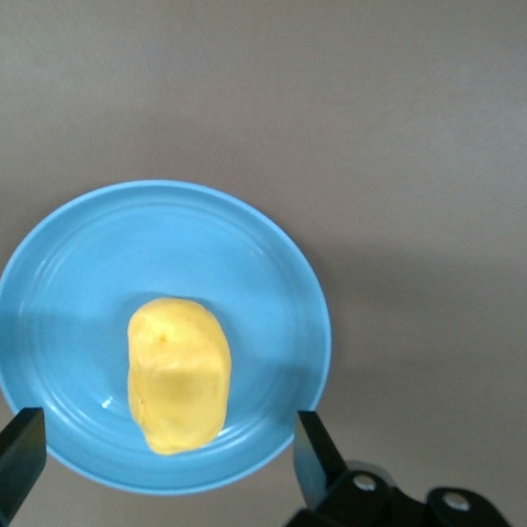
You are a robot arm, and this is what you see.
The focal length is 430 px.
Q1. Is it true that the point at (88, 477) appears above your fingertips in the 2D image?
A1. No

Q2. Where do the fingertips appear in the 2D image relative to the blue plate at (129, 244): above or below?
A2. Below

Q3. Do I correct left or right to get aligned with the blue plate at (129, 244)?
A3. Left

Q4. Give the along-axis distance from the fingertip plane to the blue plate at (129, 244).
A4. Approx. 3.8 inches

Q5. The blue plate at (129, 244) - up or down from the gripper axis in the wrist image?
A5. Up

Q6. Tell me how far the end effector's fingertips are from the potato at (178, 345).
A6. Approx. 2.6 inches

